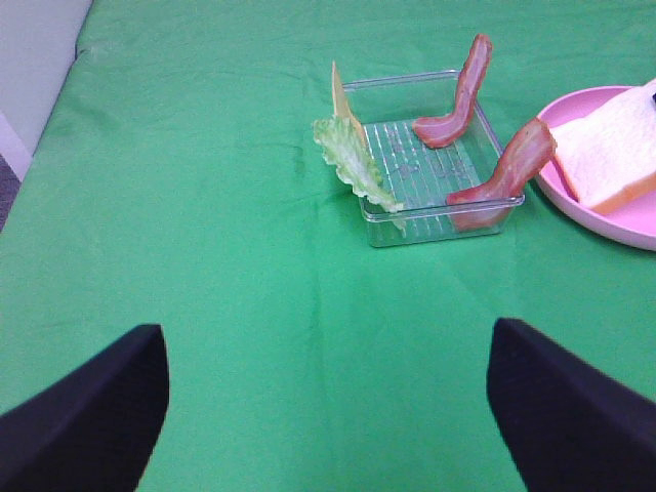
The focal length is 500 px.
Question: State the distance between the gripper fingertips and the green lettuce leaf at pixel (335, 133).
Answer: ~0.327 m

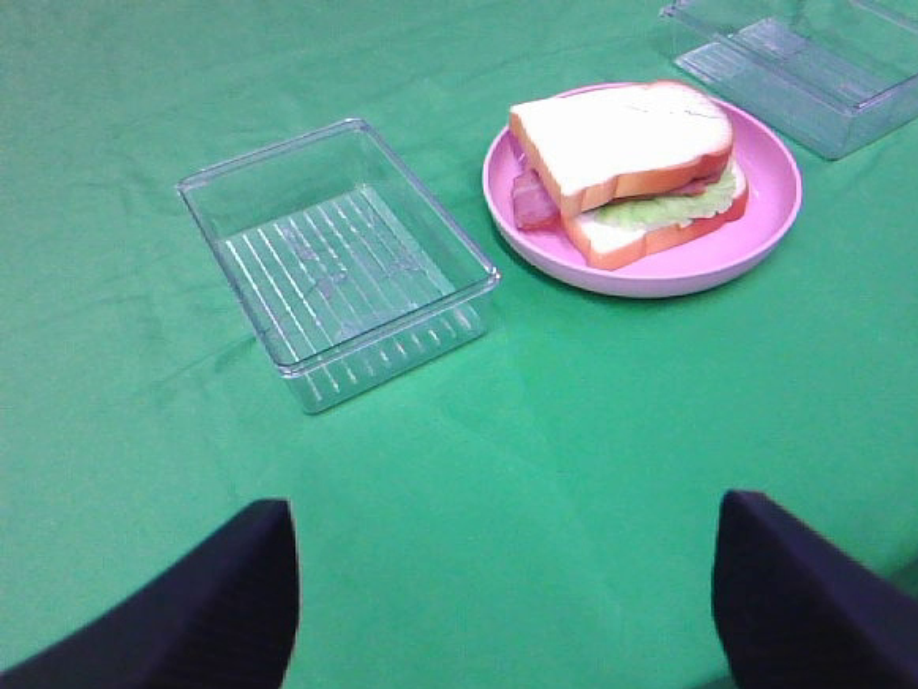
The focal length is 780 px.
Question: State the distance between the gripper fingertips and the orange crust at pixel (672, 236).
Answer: ~0.413 m

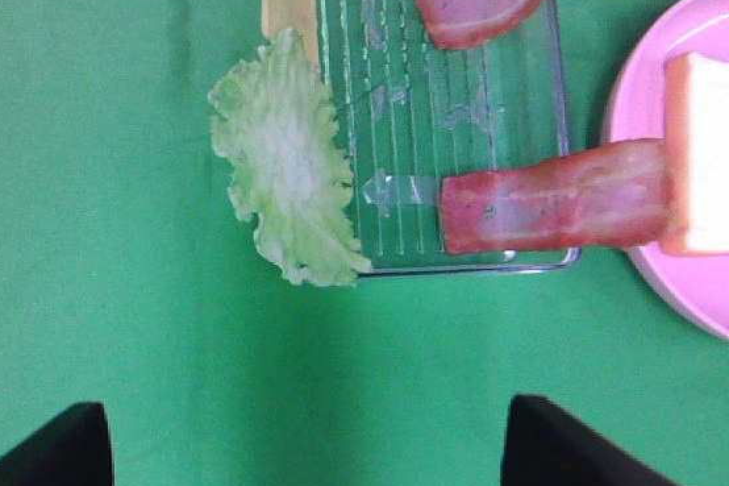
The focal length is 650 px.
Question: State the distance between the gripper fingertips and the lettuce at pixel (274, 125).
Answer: ~0.176 m

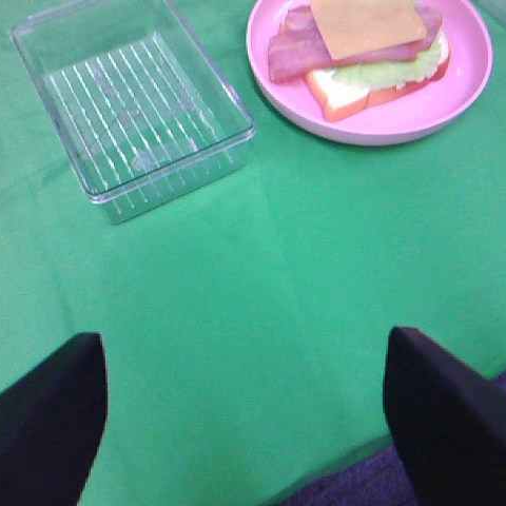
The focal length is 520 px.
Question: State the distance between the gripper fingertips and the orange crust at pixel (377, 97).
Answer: ~0.370 m

